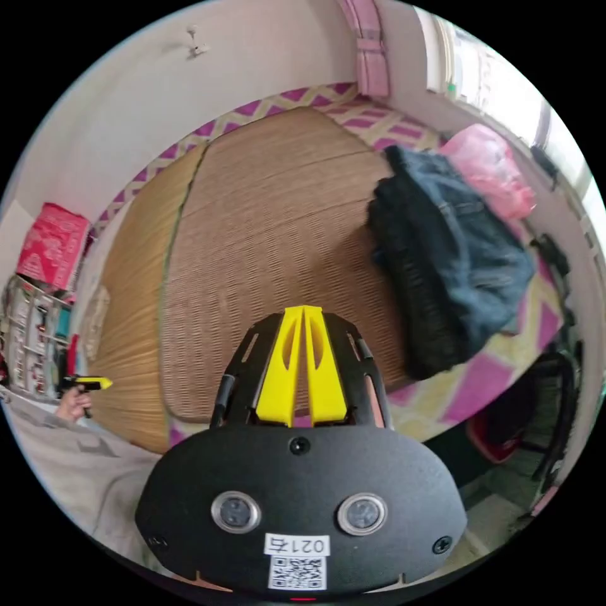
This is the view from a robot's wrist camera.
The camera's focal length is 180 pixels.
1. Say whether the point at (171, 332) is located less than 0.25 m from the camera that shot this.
no
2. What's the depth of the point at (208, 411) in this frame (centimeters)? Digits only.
33.7
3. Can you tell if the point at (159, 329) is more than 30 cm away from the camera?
yes
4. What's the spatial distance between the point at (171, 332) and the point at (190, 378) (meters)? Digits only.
0.153
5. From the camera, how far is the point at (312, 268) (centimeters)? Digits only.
39.3
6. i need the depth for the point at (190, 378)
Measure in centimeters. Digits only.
37.6
